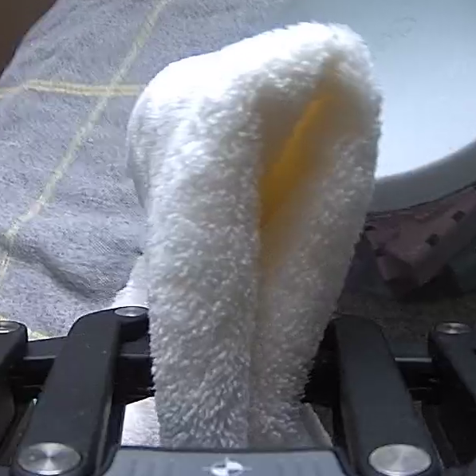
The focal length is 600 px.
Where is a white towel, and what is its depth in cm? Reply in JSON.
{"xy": [253, 143], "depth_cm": 8.1}
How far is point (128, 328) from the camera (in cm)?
9.5
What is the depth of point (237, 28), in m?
0.338
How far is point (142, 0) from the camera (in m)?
0.411
